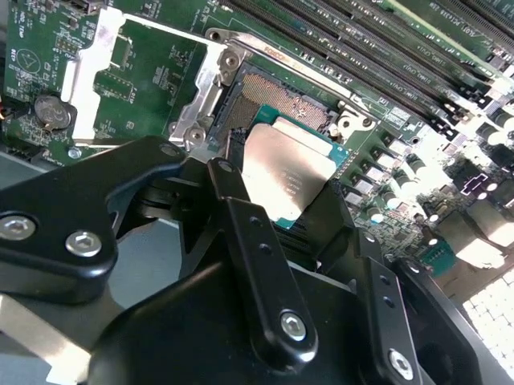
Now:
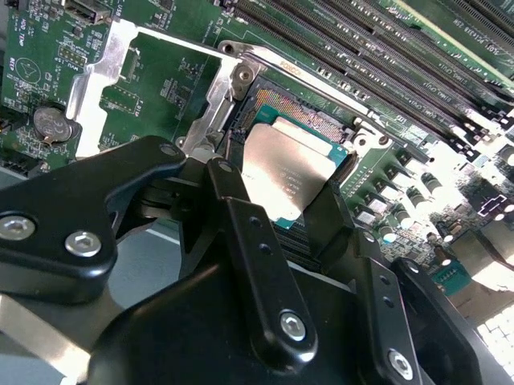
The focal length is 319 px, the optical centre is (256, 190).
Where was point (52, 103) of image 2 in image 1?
[52, 92]
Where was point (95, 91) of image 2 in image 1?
[88, 77]
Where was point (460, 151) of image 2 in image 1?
[440, 130]
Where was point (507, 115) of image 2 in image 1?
[484, 94]
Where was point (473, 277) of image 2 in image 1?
[458, 255]
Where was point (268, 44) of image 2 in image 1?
[253, 31]
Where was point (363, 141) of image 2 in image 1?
[347, 123]
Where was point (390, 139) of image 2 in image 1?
[374, 121]
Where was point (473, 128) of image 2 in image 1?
[453, 109]
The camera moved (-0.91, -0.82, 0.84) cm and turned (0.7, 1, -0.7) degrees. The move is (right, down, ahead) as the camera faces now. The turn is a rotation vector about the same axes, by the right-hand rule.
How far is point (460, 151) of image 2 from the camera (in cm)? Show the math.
In image 1: (440, 130)
Lens distortion: small
With the camera's turn undone = (440, 130) rotated by (-0.7, -1, 0.7) degrees = (433, 137)
Shift in x = 433 - 460 = -27 px
Pixels from centre = 433 - 256 = 177 px
Depth = (focal length * move right - pixels from centre * move ahead) / shift = (319 * (-0.91) - 177 * 0.84) / (-27) = (-290.29 - 148.68) / (-27) = -438.97 / (-27) = 16.3 cm
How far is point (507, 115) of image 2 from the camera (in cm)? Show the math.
In image 1: (484, 94)
Lens distortion: small
With the camera's turn undone = (484, 94) rotated by (-0.7, -1, 0.7) degrees = (476, 102)
Shift in x = 476 - 507 = -31 px
Pixels from centre = 476 - 256 = 220 px
Depth = (focal length * move right - pixels from centre * move ahead) / shift = (319 * (-0.91) - 220 * 0.84) / (-31) = (-290.29 - 184.8) / (-31) = -475.09 / (-31) = 15.3 cm
